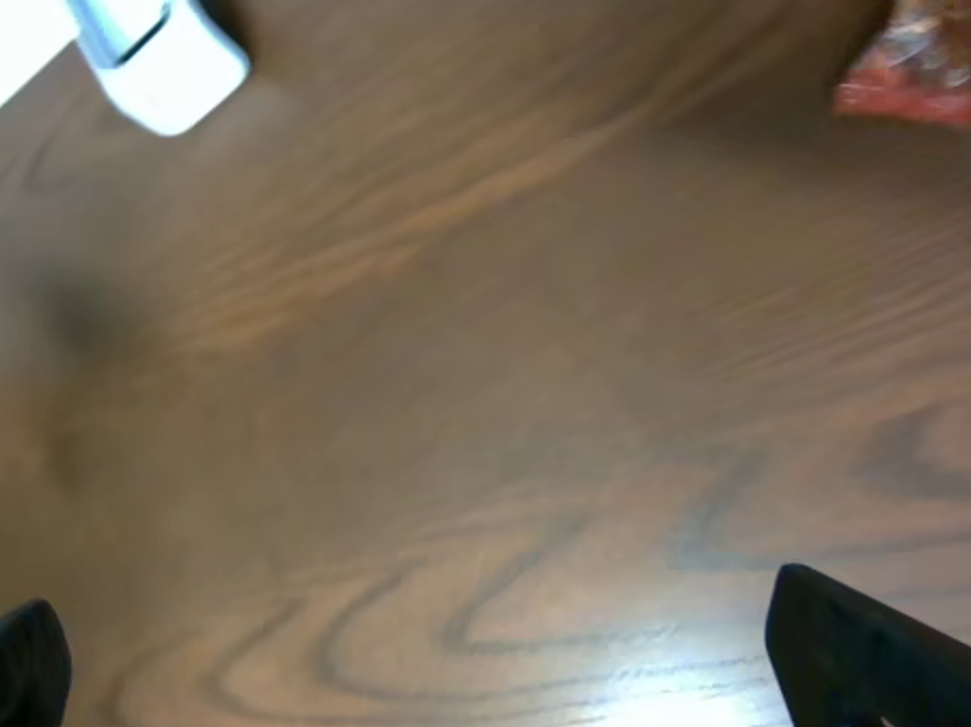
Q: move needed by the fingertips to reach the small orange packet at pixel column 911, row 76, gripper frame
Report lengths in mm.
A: Shift 220 mm to the right, 68 mm up and 255 mm forward.
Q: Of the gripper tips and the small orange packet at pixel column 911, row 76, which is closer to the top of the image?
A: The small orange packet at pixel column 911, row 76 is nearer the top of the image than the gripper tips.
